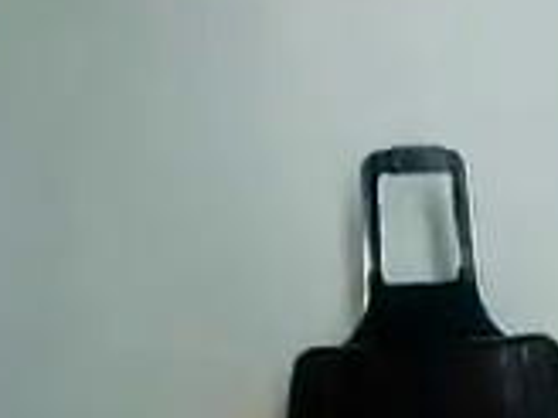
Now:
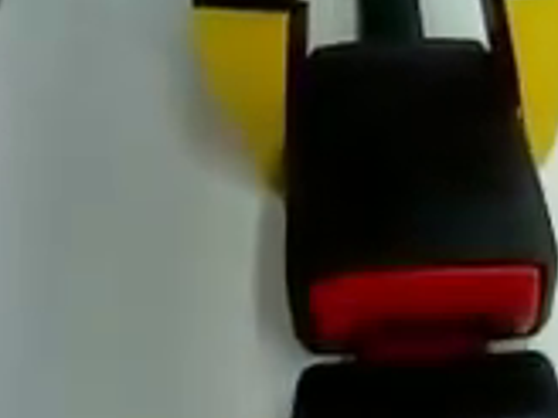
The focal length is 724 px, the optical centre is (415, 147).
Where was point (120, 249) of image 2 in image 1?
out of view
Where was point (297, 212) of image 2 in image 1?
out of view
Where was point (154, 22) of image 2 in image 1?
out of view
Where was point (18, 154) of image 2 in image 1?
out of view
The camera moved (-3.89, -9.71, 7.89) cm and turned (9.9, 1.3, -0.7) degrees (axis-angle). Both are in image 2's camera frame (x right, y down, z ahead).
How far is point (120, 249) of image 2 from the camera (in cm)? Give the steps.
Same point in image 1: out of view, so can't triangulate
Estimated depth ≈ 16.5 cm
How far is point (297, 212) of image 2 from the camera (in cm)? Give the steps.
Same point in image 1: out of view, so can't triangulate
Estimated depth ≈ 13.9 cm
